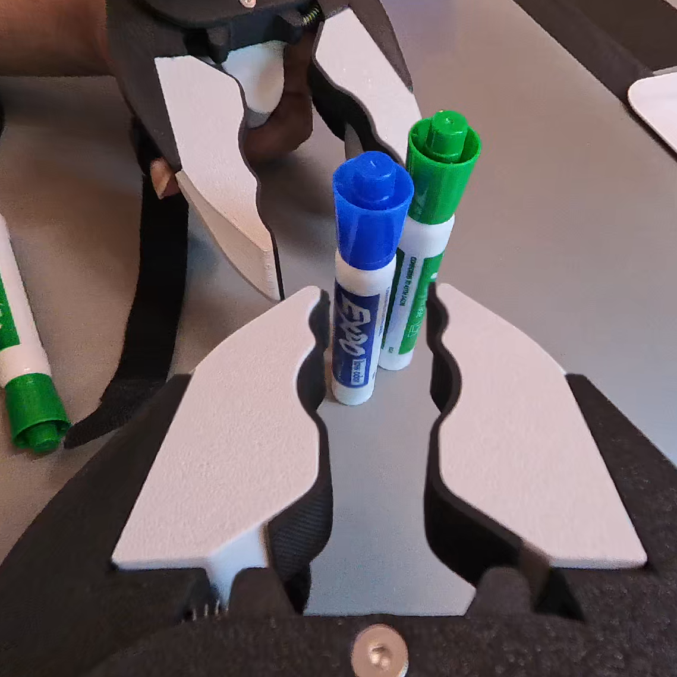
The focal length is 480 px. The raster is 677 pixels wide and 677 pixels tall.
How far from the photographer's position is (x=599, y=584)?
0.06 meters

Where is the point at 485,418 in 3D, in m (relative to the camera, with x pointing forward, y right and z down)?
(0.082, 0.026, 0.014)

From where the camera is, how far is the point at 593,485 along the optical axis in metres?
0.07

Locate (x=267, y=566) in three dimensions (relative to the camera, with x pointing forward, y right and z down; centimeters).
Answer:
(7.1, -0.9, 3.3)

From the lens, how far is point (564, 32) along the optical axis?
350 mm

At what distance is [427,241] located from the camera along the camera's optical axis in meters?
0.14

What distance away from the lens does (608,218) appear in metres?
0.26

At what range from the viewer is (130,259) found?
0.24 metres

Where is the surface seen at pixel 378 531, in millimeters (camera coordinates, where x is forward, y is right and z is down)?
(181, 17, 72)

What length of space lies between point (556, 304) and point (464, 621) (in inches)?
8.16

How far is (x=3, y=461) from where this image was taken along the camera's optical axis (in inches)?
7.64

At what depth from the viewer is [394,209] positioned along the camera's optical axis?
4.26 inches

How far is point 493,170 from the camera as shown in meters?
0.28
